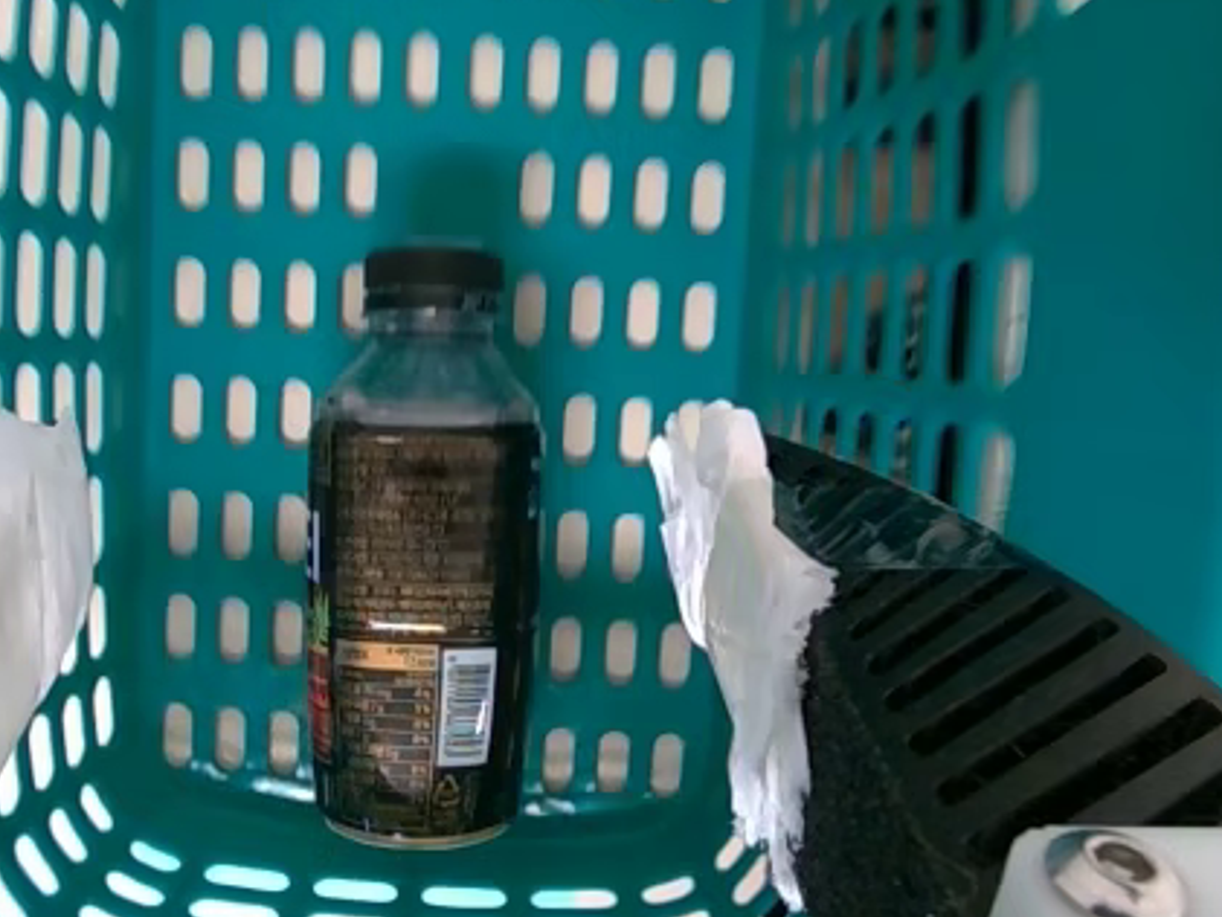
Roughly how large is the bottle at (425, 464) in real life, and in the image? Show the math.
Physical size ≈ 16.3 cm
Endpoints: (425, 248), (425, 845)
Size in pixels = 845 − 248 = 597 px
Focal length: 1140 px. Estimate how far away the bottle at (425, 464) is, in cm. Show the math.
Distance = focal length × physical size / size in pixels = 1140 × 16.3 / 597 = 31.1 cm
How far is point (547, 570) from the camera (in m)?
0.36
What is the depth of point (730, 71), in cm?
33.9
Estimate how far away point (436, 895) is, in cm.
34.5
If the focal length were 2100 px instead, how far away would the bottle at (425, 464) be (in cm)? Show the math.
Distance = focal length × physical size / size in pixels = 2100 × 16.3 / 597 = 57.3 cm
